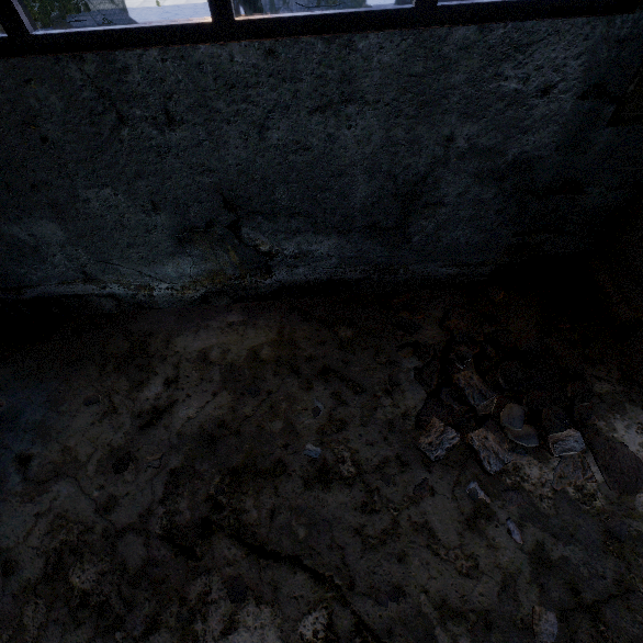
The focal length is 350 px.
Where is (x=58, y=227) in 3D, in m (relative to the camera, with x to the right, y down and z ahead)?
(-2.52, -0.90, 3.37)

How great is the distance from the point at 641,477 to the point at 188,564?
3.82m

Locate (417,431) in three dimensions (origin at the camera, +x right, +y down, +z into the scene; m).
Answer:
(0.91, 1.04, 3.32)

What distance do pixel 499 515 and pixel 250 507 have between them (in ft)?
6.77

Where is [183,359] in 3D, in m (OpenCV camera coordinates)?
(-1.54, 0.42, 3.92)

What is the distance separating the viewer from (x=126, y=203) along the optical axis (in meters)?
3.21

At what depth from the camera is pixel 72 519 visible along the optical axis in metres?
2.99

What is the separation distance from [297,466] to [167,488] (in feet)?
3.82

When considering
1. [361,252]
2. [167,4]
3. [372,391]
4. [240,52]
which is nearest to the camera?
[240,52]

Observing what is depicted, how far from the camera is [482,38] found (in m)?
2.39

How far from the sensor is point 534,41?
2414 millimetres

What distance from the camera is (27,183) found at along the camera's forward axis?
3.01 metres

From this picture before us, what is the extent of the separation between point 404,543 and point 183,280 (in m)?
3.39

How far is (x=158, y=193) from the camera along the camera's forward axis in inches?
124

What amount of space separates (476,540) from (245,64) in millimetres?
3936

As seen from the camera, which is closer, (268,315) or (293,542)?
(293,542)

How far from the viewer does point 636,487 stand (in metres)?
2.94

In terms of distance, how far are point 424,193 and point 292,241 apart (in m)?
1.37

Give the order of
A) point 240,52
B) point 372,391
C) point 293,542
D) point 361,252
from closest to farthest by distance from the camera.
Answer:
1. point 240,52
2. point 293,542
3. point 372,391
4. point 361,252

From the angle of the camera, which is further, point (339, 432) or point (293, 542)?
point (339, 432)

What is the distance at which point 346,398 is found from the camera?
355 cm

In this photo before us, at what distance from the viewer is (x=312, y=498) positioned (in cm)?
301

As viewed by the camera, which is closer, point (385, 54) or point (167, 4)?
point (385, 54)
